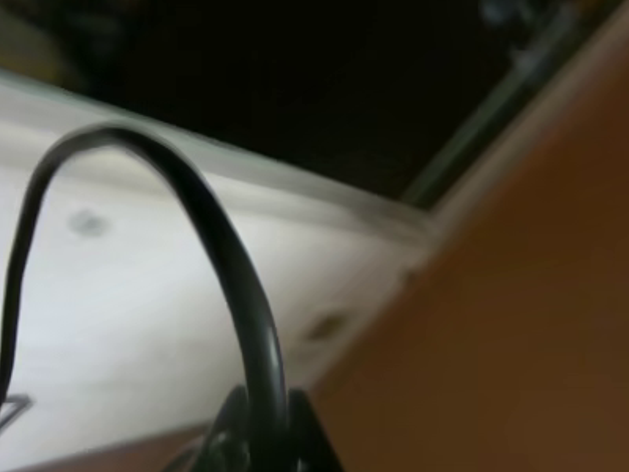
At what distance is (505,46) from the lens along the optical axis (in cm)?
72.2

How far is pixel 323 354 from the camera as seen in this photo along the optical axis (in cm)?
82.1

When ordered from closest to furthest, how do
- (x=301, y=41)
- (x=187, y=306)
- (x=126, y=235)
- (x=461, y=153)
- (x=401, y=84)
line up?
(x=126, y=235) → (x=187, y=306) → (x=301, y=41) → (x=401, y=84) → (x=461, y=153)

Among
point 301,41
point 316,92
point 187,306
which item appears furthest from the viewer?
point 316,92

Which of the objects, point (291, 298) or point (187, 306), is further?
point (291, 298)

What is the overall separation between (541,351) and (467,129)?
348mm

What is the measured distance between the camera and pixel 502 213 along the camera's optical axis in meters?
0.77

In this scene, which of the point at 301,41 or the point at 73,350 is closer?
the point at 73,350

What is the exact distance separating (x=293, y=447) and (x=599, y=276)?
2.376 ft

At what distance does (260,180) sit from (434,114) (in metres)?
0.39

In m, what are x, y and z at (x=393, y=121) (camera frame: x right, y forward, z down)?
(0.107, 0.704, -0.155)

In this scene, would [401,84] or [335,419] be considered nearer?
[401,84]

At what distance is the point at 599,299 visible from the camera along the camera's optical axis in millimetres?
687

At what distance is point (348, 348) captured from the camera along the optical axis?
0.88 meters

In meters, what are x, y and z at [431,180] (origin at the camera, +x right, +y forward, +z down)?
(0.193, 0.863, -0.093)

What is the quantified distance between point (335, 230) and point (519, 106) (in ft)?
1.54

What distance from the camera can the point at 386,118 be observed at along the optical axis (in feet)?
2.26

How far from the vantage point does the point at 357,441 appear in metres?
0.87

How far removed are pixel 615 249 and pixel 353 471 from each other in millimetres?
534

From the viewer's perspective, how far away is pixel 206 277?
46.2 cm

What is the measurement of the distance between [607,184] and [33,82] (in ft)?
2.24

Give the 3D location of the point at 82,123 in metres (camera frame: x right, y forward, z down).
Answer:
(-0.147, 0.313, -0.071)

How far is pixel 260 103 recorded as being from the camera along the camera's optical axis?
1.812ft
